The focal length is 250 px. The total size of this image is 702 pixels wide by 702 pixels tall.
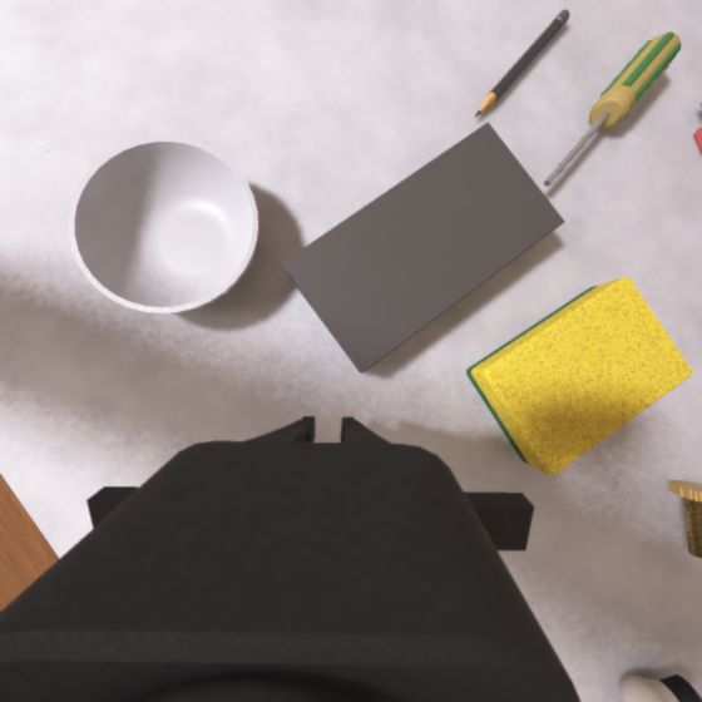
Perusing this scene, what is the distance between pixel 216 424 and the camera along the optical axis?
0.532 feet

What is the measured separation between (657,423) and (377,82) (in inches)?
12.30

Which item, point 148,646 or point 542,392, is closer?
point 148,646

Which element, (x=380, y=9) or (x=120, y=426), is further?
(x=380, y=9)

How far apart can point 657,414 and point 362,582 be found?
0.259m

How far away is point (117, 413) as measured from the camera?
159 millimetres

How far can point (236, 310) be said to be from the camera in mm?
167

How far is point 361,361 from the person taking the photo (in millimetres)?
145

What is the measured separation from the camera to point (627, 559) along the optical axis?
171 mm

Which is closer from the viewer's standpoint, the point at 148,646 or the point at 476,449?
the point at 148,646

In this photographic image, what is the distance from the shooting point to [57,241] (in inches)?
6.47

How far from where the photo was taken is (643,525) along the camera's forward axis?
17.3cm

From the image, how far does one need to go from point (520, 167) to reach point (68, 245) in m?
0.292

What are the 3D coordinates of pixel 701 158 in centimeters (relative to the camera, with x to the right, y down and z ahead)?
(26.6, -14.6, 19.3)

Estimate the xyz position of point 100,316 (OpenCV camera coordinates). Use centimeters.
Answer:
(-16.0, -2.2, 16.3)

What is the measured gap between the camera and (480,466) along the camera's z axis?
0.169 metres

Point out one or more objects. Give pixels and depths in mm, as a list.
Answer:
- screwdriver [626, 90]: 168 mm
- pencil [524, 60]: 182 mm
- sponge [579, 375]: 152 mm
- box [421, 246]: 151 mm
- bowl [163, 225]: 165 mm
- bulb [658, 690]: 153 mm

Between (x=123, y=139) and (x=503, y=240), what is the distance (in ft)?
0.842
